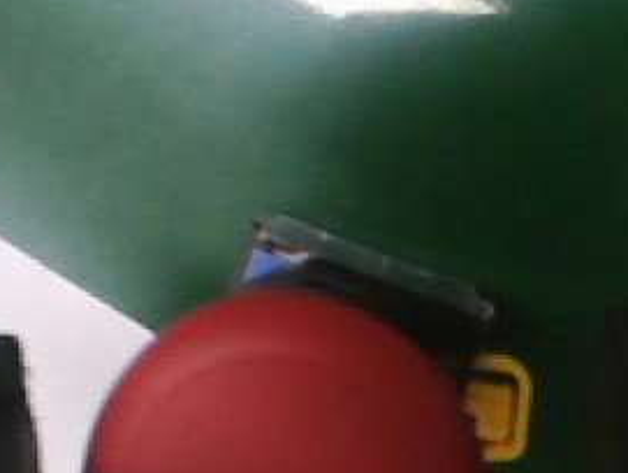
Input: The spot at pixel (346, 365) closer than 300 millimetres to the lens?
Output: Yep.
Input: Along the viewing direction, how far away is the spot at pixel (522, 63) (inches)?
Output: 6.7
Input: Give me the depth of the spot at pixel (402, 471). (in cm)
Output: 10.2
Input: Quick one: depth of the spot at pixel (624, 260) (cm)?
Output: 17.3
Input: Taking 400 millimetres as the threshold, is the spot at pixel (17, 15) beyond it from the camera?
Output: Nope.
